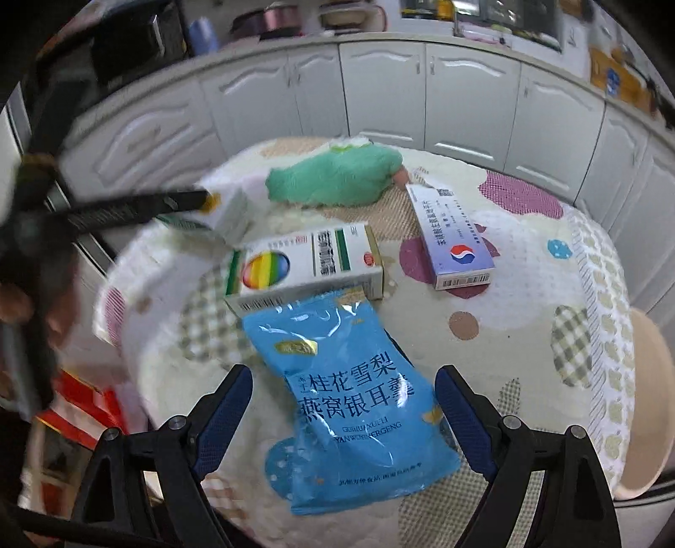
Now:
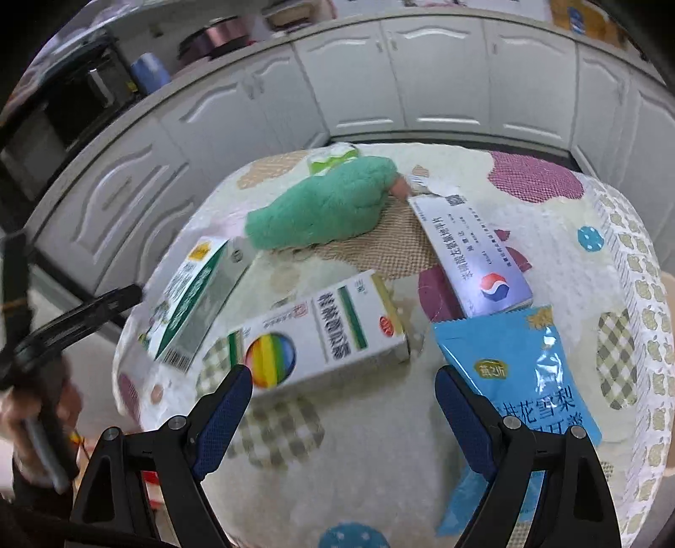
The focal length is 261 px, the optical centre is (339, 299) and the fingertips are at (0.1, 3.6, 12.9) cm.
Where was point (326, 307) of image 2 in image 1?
[323, 240]
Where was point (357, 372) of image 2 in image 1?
[337, 293]
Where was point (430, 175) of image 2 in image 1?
[429, 175]
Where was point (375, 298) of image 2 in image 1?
[364, 241]
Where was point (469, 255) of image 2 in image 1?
[446, 230]
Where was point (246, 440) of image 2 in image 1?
[222, 345]
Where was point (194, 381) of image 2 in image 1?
[187, 296]
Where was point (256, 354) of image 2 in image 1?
[255, 265]
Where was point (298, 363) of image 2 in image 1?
[290, 274]
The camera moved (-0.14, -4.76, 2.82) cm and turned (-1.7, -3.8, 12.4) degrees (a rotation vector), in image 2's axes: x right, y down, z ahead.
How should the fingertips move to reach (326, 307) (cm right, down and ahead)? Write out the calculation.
Same point in image 1: (323, 240)
Lens distortion: small
With the camera's turn undone = (323, 240) rotated by (1.7, 3.8, -12.4) degrees = (327, 235)
Disparity in y = 235 - 307 = -72 px
Pixels from centre = 235 - 299 = -64 px
Depth = (focal length · move down - pixels from centre · move ahead) / disparity = (261 · (-4.76) - (-64) · 2.82) / (-72) = (-1242.36 - (-180.48)) / (-72) = -1061.88 / (-72) = 14.7 cm
Right of the camera = (x - centre x) · depth / focal length = (326 - 339) · 14.7 / 261 = -0.7 cm
Down from the camera = (y - centre y) · depth / focal length = (307 - 299) · 14.7 / 261 = 0.5 cm
Offset = (right, down, depth) - fingertips = (-0.7, 0.5, 14.7) - (0.1, 3.6, 12.9) = (-0.8, -3.1, 1.8) cm
Between the fingers? no
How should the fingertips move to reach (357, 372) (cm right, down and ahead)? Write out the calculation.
Same point in image 1: (337, 293)
Lens distortion: small
With the camera's turn undone = (337, 293) rotated by (1.7, 3.8, -12.4) degrees = (352, 284)
Disparity in y = 284 - 372 = -88 px
Pixels from centre = 284 - 299 = -15 px
Depth = (focal length · move down - pixels from centre · move ahead) / disparity = (261 · (-4.76) - (-15) · 2.82) / (-88) = (-1242.36 - (-42.3)) / (-88) = -1200.06 / (-88) = 13.6 cm
Right of the camera = (x - centre x) · depth / focal length = (357 - 339) · 13.6 / 261 = 0.9 cm
Down from the camera = (y - centre y) · depth / focal length = (372 - 299) · 13.6 / 261 = 3.8 cm
Offset = (right, down, depth) - fingertips = (0.9, 3.8, 13.6) - (0.1, 3.6, 12.9) = (0.8, 0.2, 0.7) cm
Between the fingers? maybe
